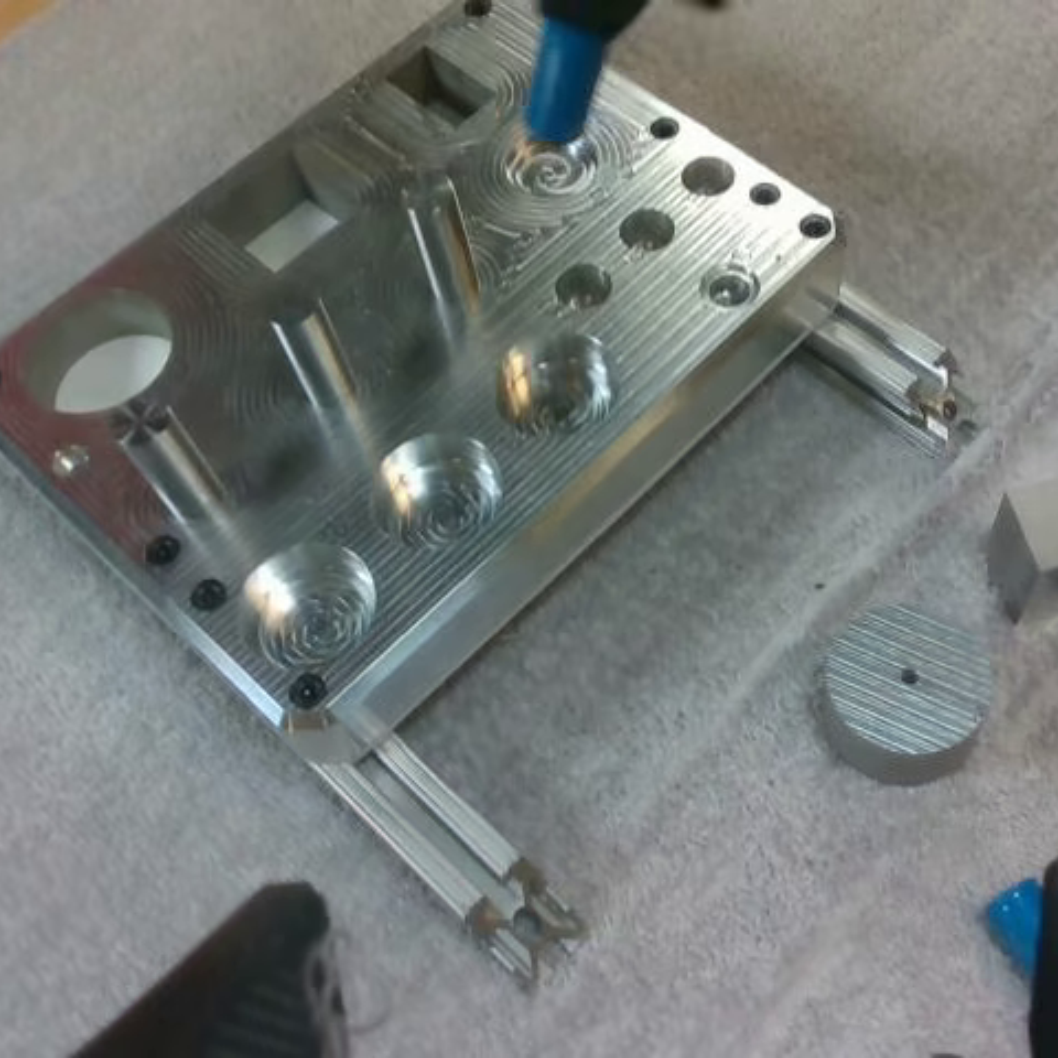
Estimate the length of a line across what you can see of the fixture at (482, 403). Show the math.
Real size ~ 24.4 cm
Endpoints: (217, 669), (736, 150)
Size in pixels = sqrt((736 - 217)**2 + (669 - 150)**2) = 734 px
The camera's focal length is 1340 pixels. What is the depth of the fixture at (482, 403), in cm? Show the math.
Distance = focal length * real size / size in pixels = 1340 * 24.4 / 734 = 44.5 cm
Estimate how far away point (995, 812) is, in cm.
41.1
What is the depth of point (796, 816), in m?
0.41
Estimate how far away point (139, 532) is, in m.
0.41
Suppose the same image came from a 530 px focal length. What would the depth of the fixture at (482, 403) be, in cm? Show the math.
Distance = focal length * real size / size in pixels = 530 * 24.4 / 734 = 17.6 cm
